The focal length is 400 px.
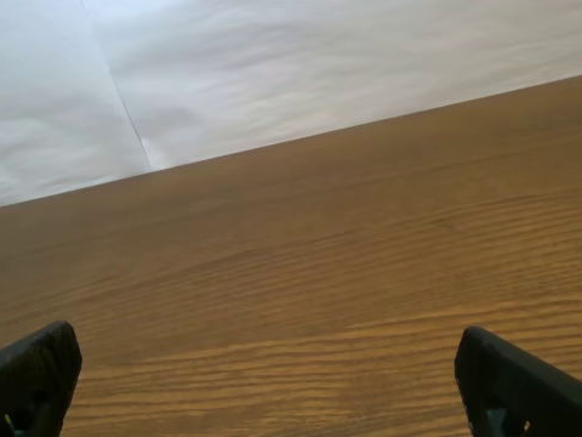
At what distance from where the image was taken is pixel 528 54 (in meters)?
0.591

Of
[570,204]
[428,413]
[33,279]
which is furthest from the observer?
[33,279]

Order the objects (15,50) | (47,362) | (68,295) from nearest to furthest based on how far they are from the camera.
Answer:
1. (47,362)
2. (68,295)
3. (15,50)

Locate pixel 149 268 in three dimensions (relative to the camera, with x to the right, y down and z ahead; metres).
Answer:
(-0.158, 0.056, 0.433)

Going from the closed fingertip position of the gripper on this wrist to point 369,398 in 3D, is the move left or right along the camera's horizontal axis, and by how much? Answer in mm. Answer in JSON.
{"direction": "right", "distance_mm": 57}

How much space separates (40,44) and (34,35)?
12 mm

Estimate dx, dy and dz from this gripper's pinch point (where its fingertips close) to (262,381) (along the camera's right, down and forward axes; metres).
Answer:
(-0.015, 0.088, 0.190)

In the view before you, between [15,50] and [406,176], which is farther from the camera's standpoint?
[15,50]

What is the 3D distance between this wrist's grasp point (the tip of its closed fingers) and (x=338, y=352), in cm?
21.5

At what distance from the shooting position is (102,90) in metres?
0.573

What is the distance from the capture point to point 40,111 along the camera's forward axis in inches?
22.99

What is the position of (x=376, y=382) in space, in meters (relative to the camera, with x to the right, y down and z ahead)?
(0.058, 0.112, 0.272)

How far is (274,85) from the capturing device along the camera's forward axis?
588mm

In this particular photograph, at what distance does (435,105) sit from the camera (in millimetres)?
624

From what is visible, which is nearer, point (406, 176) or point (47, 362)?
point (47, 362)

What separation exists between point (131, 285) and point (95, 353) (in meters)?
0.086

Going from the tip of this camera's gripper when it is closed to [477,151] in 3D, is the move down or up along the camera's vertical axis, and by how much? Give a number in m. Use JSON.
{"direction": "up", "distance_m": 0.113}

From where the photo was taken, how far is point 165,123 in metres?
0.608

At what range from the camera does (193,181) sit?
1.936 ft

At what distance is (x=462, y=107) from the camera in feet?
1.984

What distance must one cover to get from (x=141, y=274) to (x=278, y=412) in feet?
0.763

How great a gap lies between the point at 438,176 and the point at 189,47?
37.4 centimetres

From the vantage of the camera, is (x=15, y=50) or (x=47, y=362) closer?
(x=47, y=362)

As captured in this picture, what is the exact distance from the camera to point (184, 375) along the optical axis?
1.004 ft

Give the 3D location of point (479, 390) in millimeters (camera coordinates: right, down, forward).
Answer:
(41, 38, 90)

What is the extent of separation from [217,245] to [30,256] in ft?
0.896

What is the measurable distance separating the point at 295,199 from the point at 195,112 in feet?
0.769
